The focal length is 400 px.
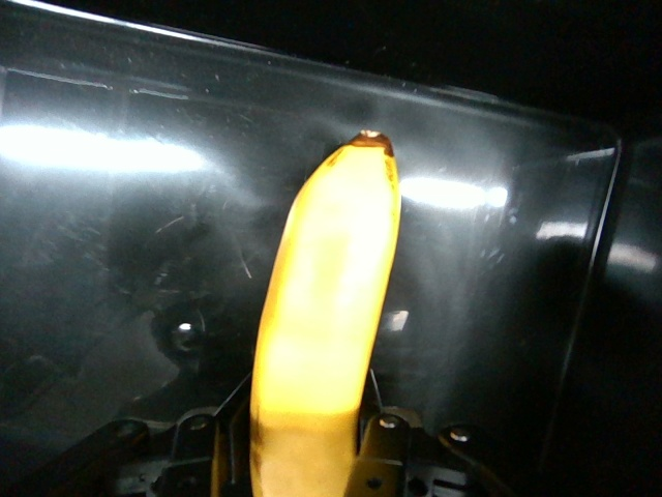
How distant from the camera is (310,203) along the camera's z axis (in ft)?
0.379

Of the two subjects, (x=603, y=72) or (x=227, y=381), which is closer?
(x=603, y=72)

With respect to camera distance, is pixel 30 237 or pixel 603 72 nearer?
pixel 603 72

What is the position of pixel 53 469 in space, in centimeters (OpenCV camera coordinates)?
(-6.7, 5.2, 9.5)

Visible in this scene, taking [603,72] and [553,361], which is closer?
[603,72]

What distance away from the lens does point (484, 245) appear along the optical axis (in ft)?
0.516

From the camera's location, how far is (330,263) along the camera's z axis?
4.50 inches

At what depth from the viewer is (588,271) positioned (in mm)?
160

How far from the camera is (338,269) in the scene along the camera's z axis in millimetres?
114

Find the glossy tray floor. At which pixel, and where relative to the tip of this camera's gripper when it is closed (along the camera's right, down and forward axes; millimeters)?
[125, 229], offset (-68, -71, -15)

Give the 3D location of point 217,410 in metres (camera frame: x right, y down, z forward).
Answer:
(-0.038, 0.051, 0.129)

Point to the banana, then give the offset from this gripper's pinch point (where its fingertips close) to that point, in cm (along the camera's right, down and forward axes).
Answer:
[326,300], offset (0.8, -4.9, -4.9)

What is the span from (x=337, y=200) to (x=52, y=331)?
12.4cm

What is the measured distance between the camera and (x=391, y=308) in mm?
159

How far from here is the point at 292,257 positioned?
0.115 meters

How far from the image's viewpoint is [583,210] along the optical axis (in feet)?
0.518

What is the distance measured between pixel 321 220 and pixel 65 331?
11.3cm

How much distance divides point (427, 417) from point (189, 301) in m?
0.106

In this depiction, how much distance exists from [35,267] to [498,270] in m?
0.177
